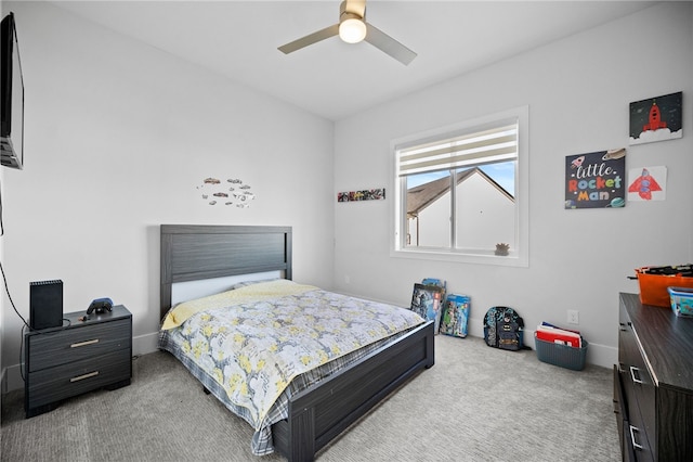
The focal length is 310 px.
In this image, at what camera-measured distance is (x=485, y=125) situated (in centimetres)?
327

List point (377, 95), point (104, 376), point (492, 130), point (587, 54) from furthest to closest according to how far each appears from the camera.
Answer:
1. point (377, 95)
2. point (492, 130)
3. point (587, 54)
4. point (104, 376)

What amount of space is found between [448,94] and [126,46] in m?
3.22

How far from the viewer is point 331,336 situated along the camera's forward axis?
2.00 meters

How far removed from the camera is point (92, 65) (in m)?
2.58

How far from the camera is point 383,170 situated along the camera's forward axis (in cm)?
416

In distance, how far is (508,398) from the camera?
2135 mm

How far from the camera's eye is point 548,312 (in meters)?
2.88

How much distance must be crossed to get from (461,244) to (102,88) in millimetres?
3838

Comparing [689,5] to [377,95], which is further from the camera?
[377,95]

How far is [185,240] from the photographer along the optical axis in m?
3.04

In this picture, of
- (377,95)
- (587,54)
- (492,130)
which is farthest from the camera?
(377,95)

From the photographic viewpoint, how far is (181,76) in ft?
10.2

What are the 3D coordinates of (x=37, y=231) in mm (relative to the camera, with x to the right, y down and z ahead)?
(-2318, 4, 2312)

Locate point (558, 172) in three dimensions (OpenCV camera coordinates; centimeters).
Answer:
(192, -53, 280)

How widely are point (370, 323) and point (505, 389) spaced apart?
3.57ft

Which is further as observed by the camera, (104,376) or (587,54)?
(587,54)

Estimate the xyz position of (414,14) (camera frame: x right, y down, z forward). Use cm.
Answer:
(54, -171, 244)

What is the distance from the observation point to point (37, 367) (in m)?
1.90

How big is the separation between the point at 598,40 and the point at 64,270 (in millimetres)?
4733

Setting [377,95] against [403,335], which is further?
[377,95]

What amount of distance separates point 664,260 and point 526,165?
127cm

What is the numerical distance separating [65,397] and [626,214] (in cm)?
428
